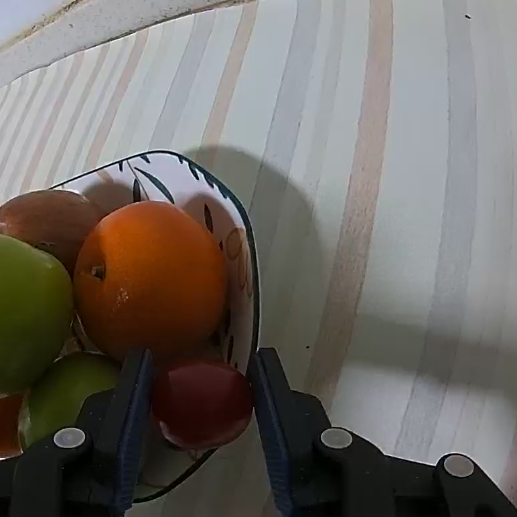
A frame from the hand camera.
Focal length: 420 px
Input: Left or right: which way does the green apple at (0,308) travel to reach the small orange at (149,278) in this shot?
Output: Right
Input: Is the small orange at (149,278) narrow enough for gripper fingers that max out at 32 mm? Reply YES or NO.
Output: NO
